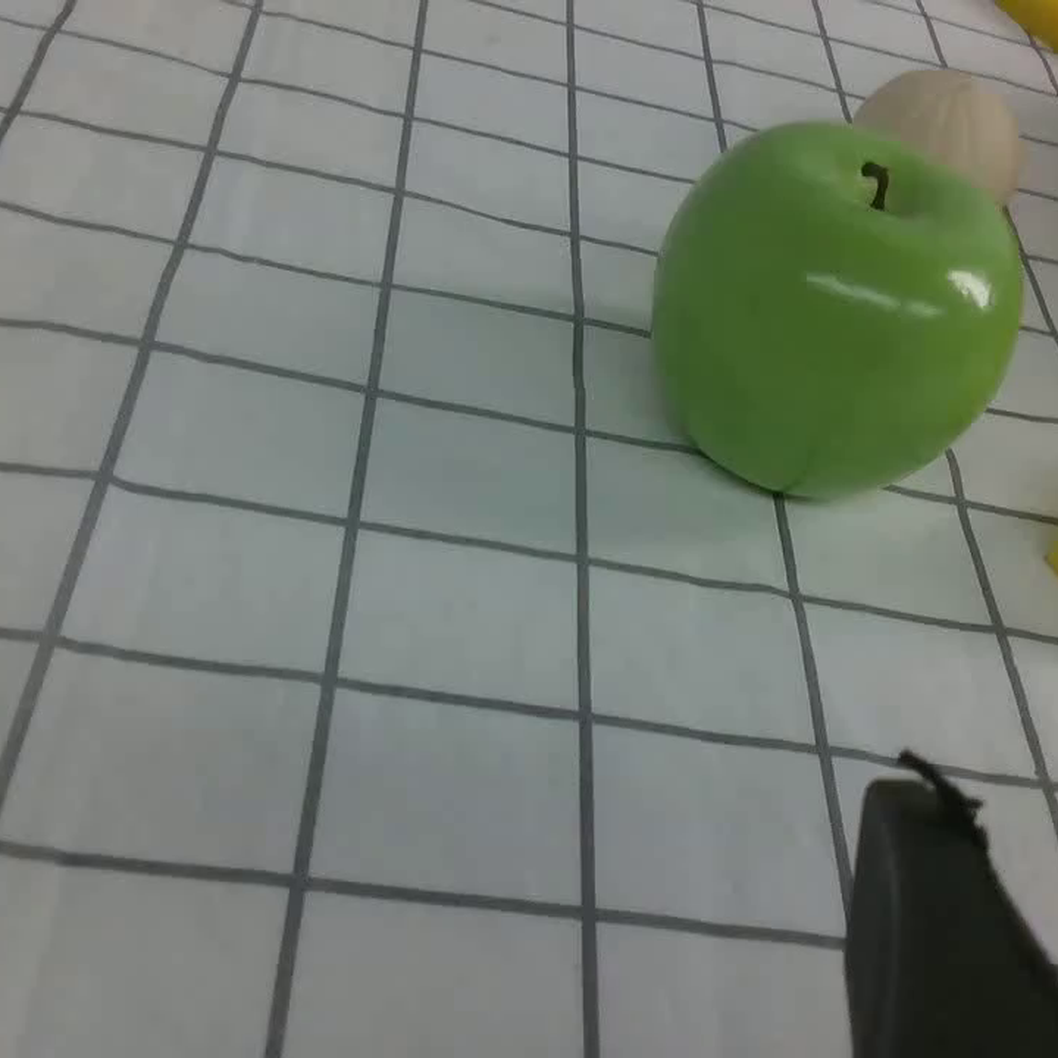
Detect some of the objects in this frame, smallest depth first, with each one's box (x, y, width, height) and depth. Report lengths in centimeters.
- green apple: [652, 122, 371, 375], 26.3 cm
- beige round object: [854, 69, 169, 135], 39.6 cm

